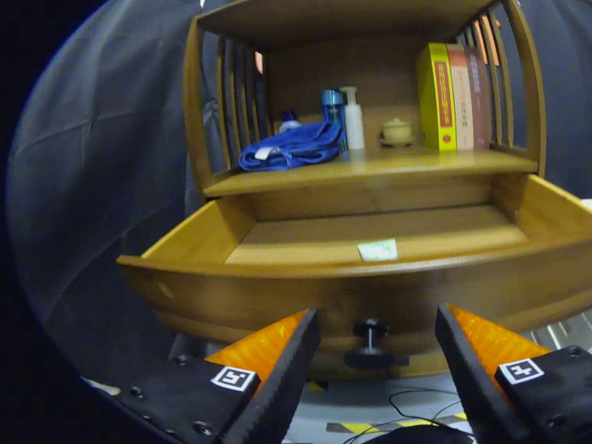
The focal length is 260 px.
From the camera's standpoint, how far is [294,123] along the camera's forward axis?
676 mm

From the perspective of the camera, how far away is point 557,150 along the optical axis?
0.576 m

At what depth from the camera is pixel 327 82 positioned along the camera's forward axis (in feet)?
2.084

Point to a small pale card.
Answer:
(377,250)

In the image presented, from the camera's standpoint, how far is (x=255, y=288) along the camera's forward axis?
17.6 cm

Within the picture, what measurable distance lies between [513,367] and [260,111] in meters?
0.765

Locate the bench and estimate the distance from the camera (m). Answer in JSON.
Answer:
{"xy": [368, 169], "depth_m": 0.363}

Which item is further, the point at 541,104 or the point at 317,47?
the point at 317,47

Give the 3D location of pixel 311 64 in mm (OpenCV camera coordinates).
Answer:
(6, -527, 624)

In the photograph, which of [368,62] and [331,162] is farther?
[368,62]

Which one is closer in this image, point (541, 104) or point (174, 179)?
point (541, 104)

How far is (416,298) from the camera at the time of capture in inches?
5.73

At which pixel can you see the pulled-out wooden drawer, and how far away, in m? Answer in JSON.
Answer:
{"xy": [384, 287], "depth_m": 0.147}

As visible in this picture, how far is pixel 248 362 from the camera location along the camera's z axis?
0.314 ft

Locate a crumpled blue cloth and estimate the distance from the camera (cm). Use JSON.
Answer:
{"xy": [291, 146], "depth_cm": 48.4}

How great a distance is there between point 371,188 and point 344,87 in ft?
1.310

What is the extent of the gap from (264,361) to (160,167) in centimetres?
100.9

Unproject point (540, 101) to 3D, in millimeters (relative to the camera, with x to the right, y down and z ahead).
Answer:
(348, -217, 206)

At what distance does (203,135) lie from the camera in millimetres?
437

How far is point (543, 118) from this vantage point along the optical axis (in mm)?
217

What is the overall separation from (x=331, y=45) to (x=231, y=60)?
0.313m
